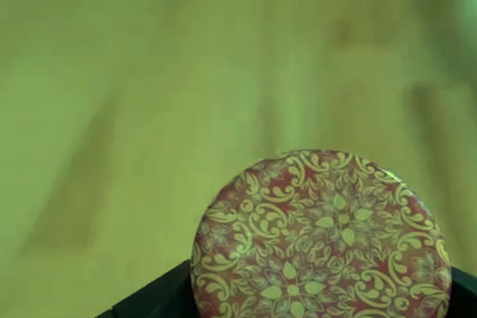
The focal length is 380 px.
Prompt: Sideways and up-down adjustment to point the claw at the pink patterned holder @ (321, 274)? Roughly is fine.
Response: left by 3 mm, up by 13 mm

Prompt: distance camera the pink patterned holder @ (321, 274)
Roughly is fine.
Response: ~84 mm

